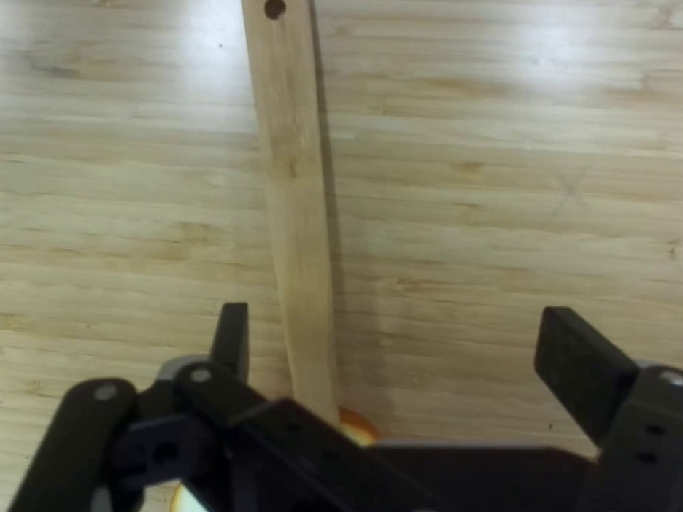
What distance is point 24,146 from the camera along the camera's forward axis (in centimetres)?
20.9

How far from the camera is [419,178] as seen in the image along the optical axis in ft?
0.681

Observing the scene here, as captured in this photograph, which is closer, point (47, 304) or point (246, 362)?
point (246, 362)

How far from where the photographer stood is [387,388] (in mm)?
229

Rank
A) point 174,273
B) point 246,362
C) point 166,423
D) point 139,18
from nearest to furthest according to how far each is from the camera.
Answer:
point 166,423 → point 246,362 → point 139,18 → point 174,273

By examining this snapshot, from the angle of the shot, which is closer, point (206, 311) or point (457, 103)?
point (457, 103)

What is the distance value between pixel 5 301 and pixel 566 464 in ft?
0.750

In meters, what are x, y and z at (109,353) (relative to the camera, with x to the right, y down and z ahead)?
(-0.103, 0.043, 0.230)

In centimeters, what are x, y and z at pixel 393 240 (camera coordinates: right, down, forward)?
(2.0, -0.6, 21.4)

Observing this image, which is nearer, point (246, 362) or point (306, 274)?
point (246, 362)

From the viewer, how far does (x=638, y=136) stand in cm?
20.2

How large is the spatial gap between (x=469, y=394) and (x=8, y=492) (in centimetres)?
22.5

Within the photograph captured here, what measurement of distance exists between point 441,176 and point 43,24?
16.3cm

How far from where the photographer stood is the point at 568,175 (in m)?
0.206

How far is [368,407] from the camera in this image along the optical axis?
231 millimetres

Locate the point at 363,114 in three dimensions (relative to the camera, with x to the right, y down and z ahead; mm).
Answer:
(8, -53, 202)

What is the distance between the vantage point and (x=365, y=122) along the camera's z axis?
203 millimetres

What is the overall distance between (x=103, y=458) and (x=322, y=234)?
0.419 feet

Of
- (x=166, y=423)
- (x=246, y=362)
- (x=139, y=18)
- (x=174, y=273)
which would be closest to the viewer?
(x=166, y=423)

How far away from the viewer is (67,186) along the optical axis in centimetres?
21.2

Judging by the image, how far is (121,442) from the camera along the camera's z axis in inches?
3.75

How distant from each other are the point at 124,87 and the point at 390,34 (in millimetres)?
103
